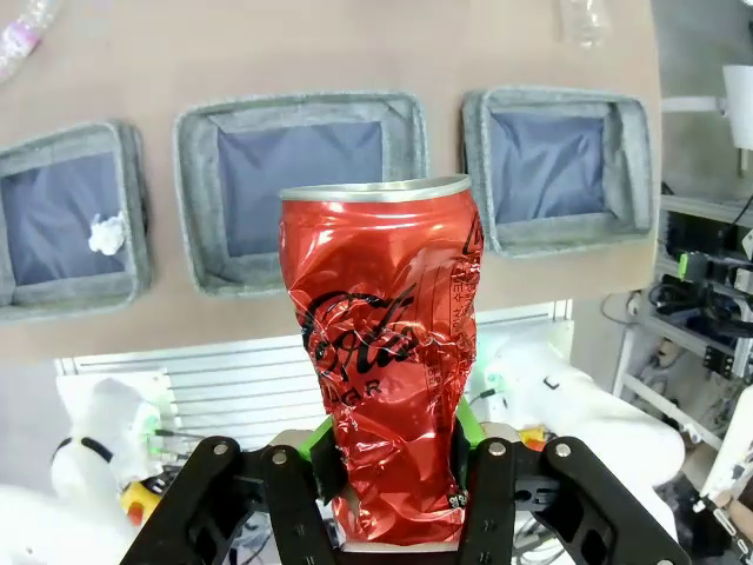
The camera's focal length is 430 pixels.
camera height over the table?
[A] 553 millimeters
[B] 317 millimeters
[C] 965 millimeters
A

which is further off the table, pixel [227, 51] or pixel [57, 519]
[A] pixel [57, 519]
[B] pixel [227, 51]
A

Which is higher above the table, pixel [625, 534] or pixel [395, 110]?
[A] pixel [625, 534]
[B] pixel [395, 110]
A

